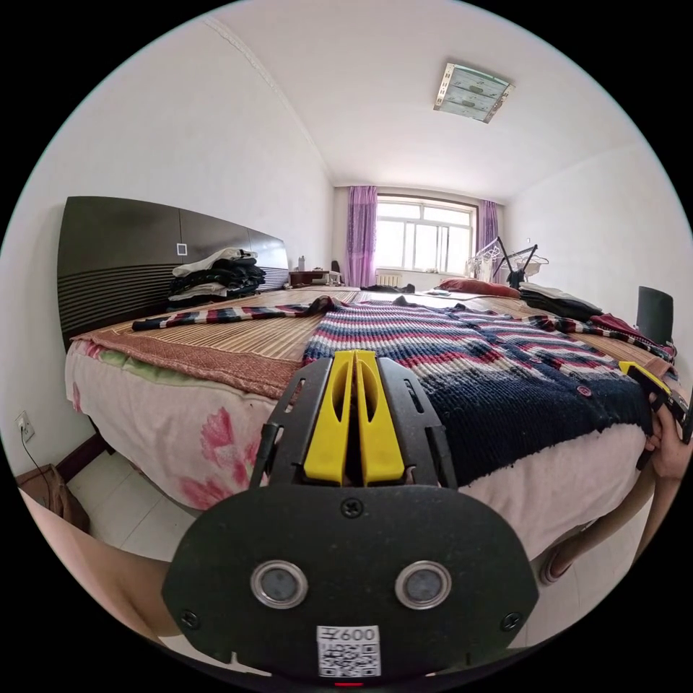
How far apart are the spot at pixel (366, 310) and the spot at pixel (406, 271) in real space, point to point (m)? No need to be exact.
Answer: 4.49 m
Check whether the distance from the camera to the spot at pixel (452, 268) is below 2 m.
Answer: No
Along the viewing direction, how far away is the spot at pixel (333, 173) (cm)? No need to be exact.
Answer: I'd estimate 341 cm.
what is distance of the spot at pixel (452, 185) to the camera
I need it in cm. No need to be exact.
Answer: Estimated at 317 cm.
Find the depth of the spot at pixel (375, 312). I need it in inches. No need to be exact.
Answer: Close to 22 in.
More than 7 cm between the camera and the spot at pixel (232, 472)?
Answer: Yes
